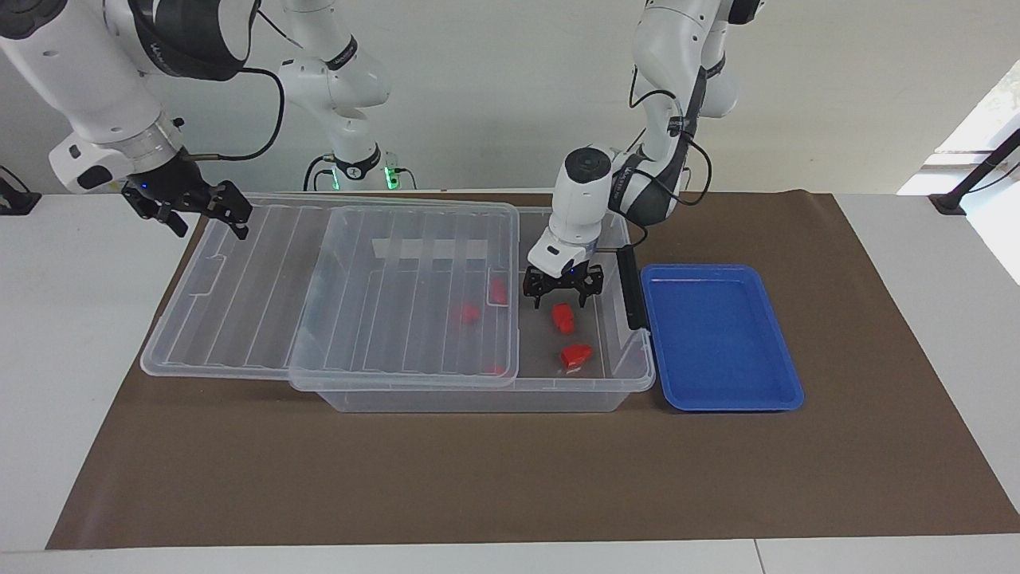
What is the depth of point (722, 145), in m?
1.94
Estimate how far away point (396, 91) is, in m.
1.69
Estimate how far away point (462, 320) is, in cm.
82.0
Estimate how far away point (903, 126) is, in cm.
190.1
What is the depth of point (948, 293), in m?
1.10
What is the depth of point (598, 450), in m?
0.88
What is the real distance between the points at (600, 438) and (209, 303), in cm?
71.5
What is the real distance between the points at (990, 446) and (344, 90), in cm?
146.2
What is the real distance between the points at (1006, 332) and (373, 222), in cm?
135.0
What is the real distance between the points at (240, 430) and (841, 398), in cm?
112.6
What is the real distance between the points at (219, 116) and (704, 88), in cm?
168.2
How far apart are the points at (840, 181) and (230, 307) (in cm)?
235.5
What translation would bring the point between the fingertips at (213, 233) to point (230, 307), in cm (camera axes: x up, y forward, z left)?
-11.4, 8.8, 2.4
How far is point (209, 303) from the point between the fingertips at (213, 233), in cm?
15.2
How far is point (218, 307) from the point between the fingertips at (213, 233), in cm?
15.2
